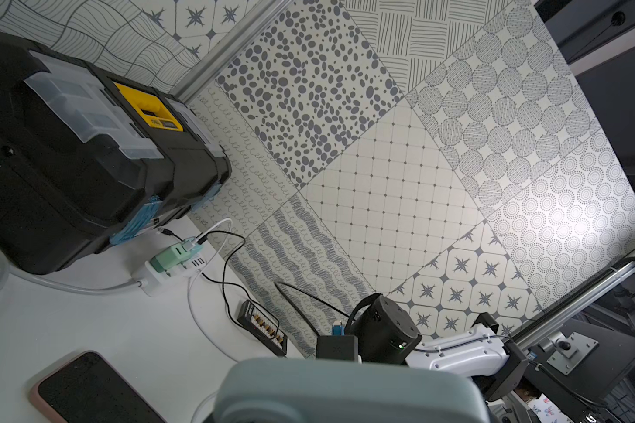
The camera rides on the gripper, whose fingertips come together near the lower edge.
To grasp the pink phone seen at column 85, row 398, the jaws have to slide left.
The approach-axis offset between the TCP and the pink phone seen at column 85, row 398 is 14.1 centimeters.
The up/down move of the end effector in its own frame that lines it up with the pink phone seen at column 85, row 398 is 17.0 centimeters down.
